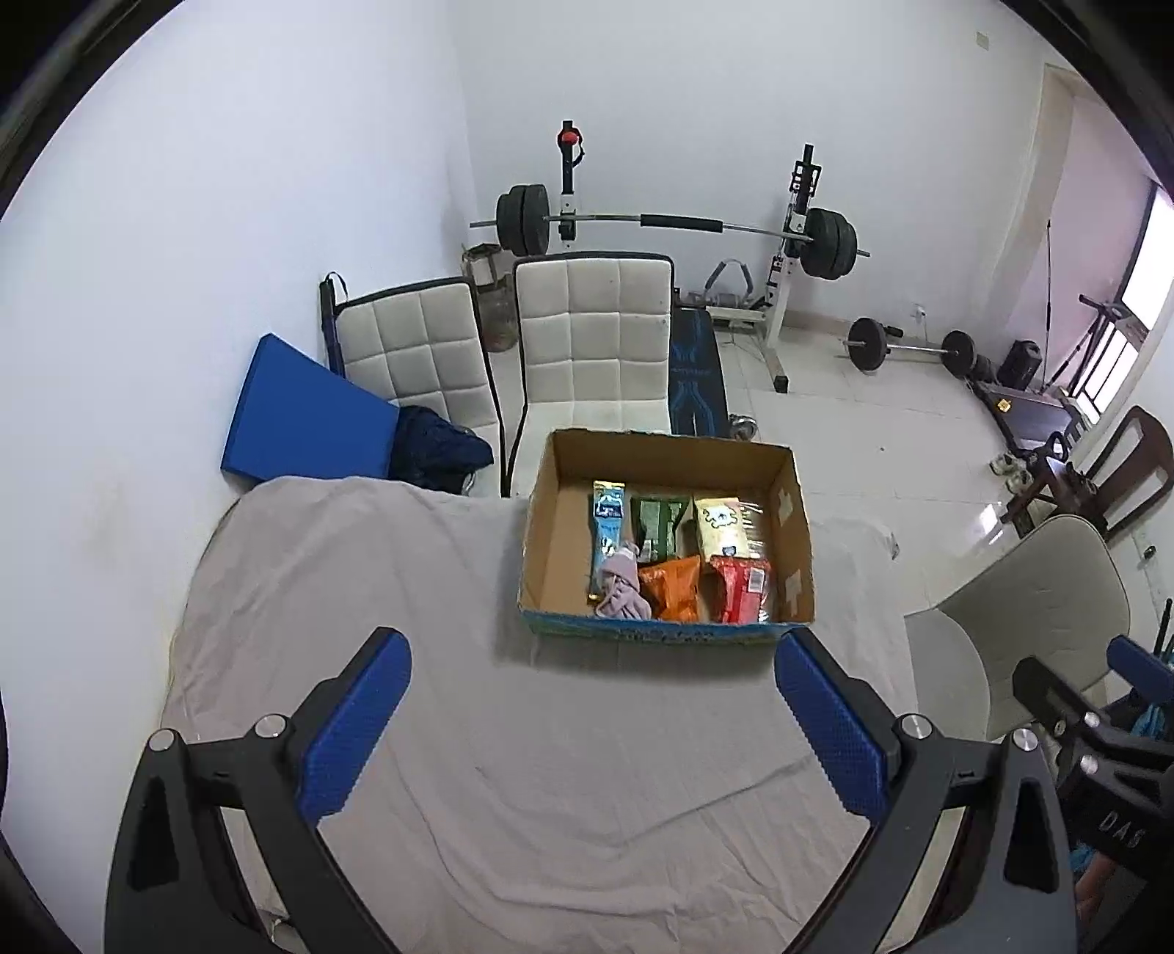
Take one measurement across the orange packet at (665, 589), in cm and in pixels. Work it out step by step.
Real size ~ 6.9 cm
Opposite edges: (642, 590), (697, 588)
Size in the image = sqrt((697 - 642)**2 + (590 - 588)**2) = 55 px
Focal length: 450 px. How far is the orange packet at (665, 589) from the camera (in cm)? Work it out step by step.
Distance = focal length * real size / size in the image = 450 * 6.9 / 55 = 56.5 cm
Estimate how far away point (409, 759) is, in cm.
44.2
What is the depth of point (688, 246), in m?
1.841
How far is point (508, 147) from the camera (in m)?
1.531
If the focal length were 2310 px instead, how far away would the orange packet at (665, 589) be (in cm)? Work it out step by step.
Distance = focal length * real size / size in the image = 2310 * 6.9 / 55 = 289.8 cm
